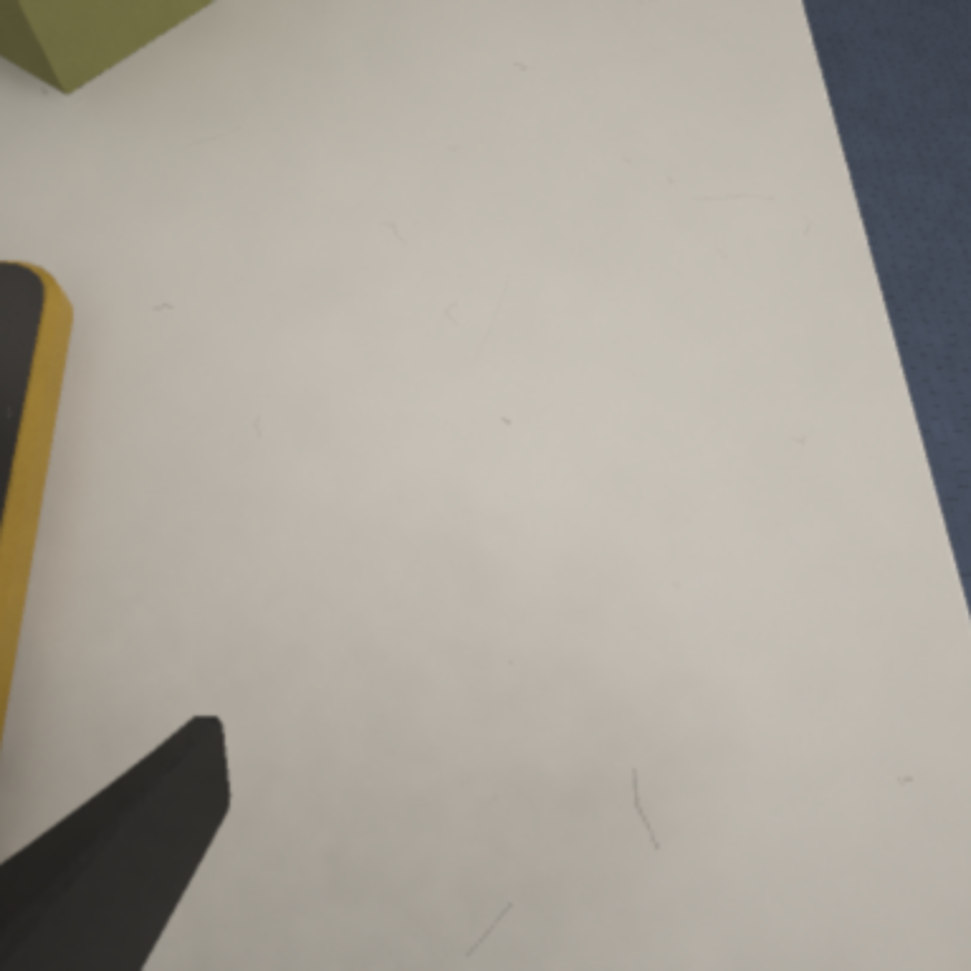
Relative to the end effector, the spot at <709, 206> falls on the right.
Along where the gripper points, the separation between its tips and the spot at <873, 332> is 9.3 centimetres.
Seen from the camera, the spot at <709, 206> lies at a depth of 17.7 centimetres.
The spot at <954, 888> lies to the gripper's right.
